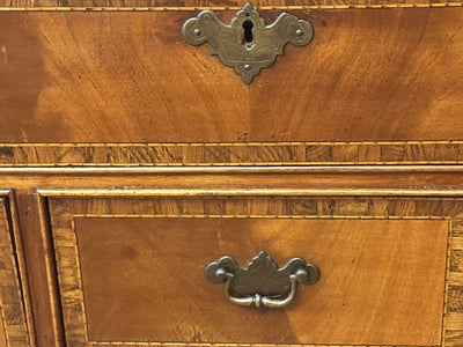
Estimate the camera's range to the brass hardware located at [247, 38]. Use centimeters. 101.4 cm.
What size is the brass hardware located at [247, 38] along its longest edge? Use centimeters. 10.0 cm.
